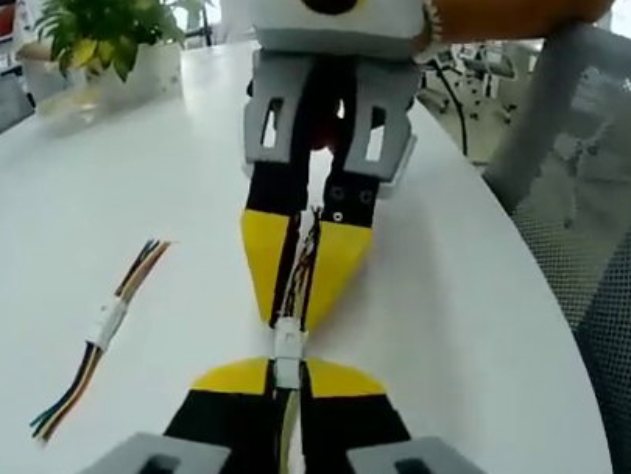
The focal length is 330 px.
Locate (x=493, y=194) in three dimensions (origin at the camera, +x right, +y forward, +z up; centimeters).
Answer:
(16.5, 27.2, 3.6)

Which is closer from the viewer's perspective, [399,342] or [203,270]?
[399,342]

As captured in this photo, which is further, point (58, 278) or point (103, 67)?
point (103, 67)

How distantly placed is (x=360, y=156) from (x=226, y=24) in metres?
4.76

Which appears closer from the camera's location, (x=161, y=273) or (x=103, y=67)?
(x=161, y=273)

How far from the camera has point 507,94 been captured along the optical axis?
8.619 feet

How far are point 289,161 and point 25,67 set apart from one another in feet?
4.97

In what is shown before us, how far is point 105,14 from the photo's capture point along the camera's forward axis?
417 mm

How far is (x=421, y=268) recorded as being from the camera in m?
0.19

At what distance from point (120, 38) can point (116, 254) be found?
0.49 meters

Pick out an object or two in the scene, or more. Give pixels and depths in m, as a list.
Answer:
- potted plant [117, 22]: 0.437 m
- white connector [287, 337]: 0.134 m

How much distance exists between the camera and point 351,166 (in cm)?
13.6

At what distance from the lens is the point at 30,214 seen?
26.2 centimetres

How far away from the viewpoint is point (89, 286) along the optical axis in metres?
0.19

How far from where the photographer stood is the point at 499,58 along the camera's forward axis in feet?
7.79

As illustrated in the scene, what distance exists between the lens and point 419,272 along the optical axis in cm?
19.2

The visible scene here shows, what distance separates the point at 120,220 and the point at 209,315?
143 mm

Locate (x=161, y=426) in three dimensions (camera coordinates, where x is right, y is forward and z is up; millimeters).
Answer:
(-67, 119, -87)
